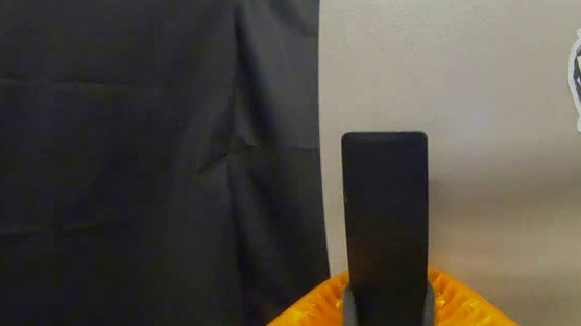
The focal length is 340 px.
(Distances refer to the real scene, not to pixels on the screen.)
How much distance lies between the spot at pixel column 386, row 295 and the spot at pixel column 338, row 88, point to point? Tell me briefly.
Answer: Close to 11.9 cm.
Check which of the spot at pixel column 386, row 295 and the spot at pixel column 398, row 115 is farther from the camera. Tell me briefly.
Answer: the spot at pixel column 398, row 115
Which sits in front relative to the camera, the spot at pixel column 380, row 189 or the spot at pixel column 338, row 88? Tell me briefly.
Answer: The spot at pixel column 380, row 189, I think.
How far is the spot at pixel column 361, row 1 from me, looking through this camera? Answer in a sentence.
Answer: I'd say 15.8 cm.
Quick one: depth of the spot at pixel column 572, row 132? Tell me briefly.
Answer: About 11.1 cm from the camera.
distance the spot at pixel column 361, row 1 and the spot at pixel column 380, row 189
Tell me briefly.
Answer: Close to 11.6 cm.
